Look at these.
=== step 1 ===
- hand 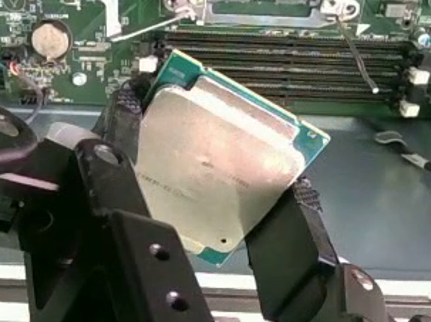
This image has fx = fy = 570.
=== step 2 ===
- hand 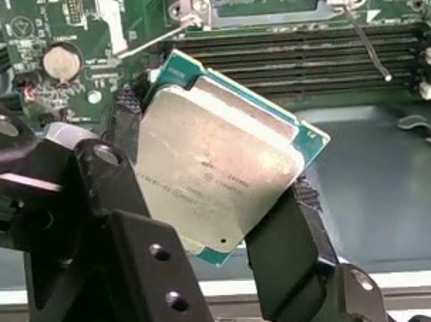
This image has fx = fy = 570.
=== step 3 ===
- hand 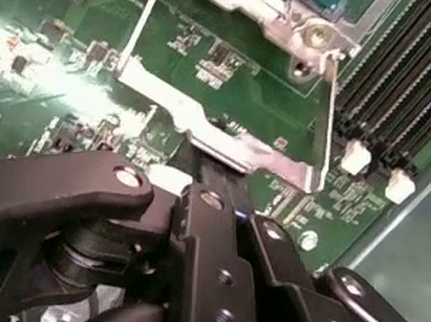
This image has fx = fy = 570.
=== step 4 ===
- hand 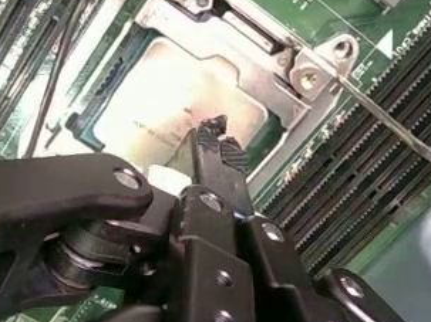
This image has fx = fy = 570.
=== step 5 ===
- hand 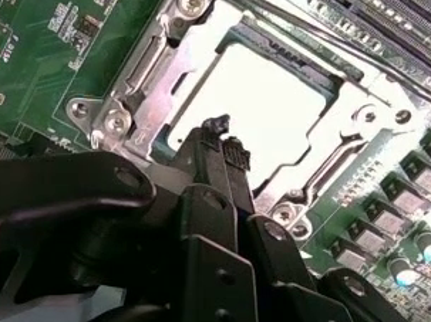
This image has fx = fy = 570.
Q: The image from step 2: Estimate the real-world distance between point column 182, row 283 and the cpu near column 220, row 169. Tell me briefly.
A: It comes to 7.0 cm.
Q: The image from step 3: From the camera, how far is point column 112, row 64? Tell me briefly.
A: The camera is 19.0 cm from point column 112, row 64.
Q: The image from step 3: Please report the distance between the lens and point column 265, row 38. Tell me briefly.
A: The camera is 19.0 cm from point column 265, row 38.
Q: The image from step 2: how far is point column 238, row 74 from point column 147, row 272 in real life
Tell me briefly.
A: I'd say 24.8 cm.
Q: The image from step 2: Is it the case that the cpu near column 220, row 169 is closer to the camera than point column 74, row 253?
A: nope
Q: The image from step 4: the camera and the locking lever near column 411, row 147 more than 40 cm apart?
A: nope
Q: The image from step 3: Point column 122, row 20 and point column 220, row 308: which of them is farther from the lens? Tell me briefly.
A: Point column 122, row 20 is the more distant one.
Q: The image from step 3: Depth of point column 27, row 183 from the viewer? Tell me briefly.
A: 9.6 cm, roughly.
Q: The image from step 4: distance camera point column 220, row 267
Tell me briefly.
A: Estimated at 9.8 cm.
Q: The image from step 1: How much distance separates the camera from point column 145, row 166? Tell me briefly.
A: Its depth is about 14.9 cm.
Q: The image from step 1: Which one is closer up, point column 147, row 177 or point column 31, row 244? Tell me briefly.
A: The closer one is point column 31, row 244.
